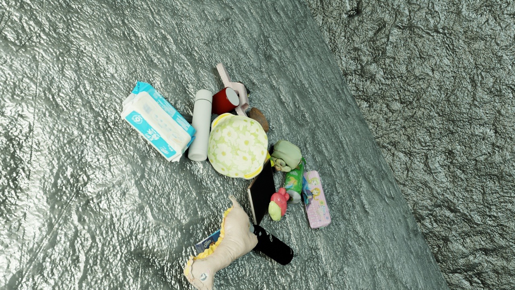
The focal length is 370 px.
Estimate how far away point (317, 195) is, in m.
1.472
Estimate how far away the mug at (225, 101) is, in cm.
123.4
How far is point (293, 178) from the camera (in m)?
1.390
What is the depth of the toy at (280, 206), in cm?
127.5
